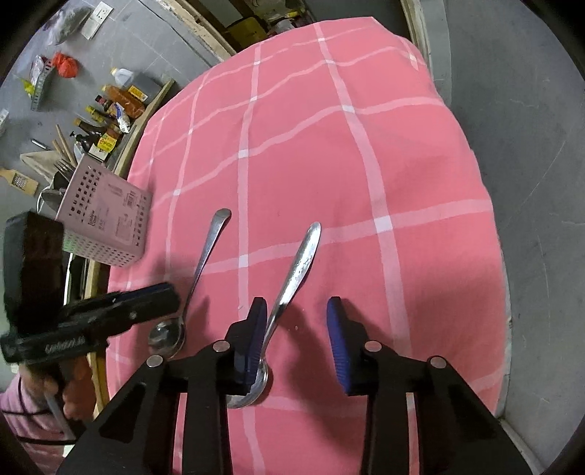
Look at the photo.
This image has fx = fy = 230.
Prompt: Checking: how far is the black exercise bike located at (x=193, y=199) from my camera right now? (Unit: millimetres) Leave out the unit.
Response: not in frame

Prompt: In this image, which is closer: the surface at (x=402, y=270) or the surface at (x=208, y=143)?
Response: surface at (x=402, y=270)

